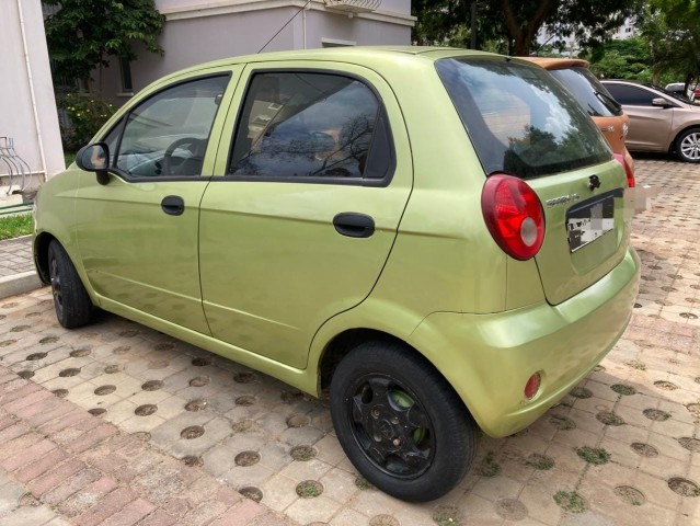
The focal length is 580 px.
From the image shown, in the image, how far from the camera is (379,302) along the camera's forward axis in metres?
2.18

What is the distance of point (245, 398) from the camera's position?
10.4ft

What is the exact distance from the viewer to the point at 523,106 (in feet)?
7.75

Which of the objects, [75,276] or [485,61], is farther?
[75,276]

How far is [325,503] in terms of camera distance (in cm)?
236

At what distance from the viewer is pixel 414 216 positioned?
6.72 ft

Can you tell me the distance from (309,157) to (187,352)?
1.85 m

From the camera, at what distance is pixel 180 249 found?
2918mm

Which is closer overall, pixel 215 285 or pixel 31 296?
pixel 215 285

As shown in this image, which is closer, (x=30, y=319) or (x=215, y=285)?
(x=215, y=285)

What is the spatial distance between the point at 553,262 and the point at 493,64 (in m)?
0.96

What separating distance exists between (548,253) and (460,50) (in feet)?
3.45

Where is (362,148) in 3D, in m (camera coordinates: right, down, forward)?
(0.05, -0.45, 2.28)

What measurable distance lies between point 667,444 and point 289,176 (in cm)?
213

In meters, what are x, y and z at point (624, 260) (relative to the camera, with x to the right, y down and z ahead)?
(1.29, -0.01, 2.74)

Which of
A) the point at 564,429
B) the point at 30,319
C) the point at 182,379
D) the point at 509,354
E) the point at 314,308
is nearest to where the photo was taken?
the point at 509,354

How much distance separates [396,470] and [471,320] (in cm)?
81

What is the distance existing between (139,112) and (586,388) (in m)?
2.95

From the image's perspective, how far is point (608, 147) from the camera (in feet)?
9.21

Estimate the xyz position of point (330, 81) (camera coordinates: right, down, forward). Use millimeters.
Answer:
(-83, -759, 2436)

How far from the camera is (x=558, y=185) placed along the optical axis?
216 cm

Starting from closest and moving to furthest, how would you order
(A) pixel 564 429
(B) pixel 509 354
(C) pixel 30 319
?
(B) pixel 509 354
(A) pixel 564 429
(C) pixel 30 319

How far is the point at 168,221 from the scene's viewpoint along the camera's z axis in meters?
2.93
